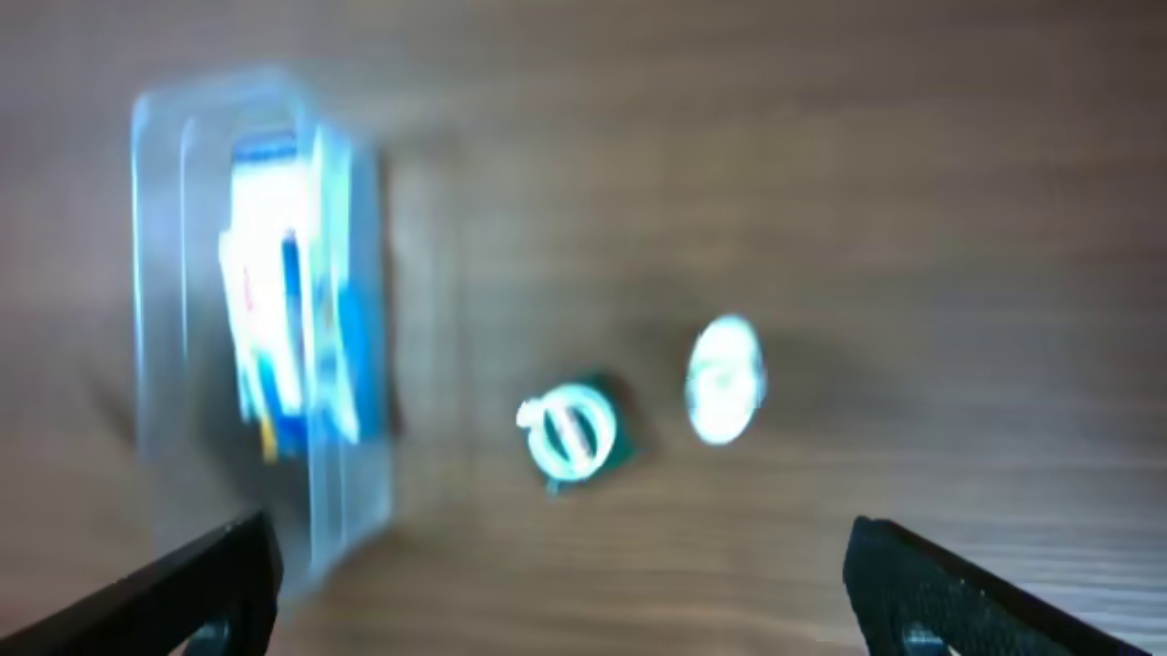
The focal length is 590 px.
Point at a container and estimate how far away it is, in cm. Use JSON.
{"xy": [356, 492], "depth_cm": 44.7}
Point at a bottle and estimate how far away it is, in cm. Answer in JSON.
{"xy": [724, 379], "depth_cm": 27.4}
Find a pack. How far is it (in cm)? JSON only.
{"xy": [569, 434], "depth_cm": 38.2}
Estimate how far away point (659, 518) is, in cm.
39.5
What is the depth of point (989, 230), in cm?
35.4
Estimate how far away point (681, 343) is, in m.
0.395
